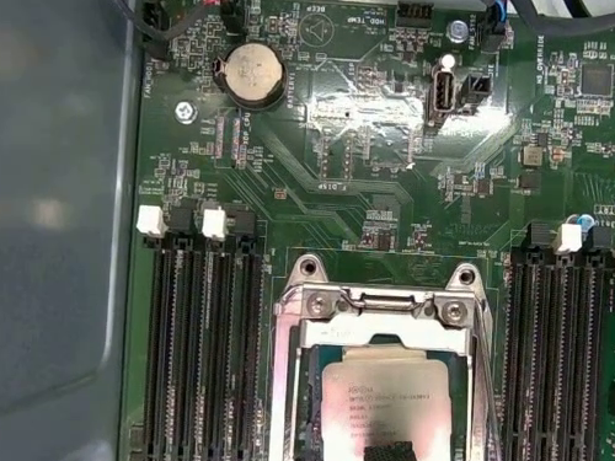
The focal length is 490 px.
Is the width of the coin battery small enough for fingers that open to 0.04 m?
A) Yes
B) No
A
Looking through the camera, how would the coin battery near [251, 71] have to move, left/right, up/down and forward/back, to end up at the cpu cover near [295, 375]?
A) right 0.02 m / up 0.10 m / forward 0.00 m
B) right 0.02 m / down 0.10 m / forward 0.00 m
B
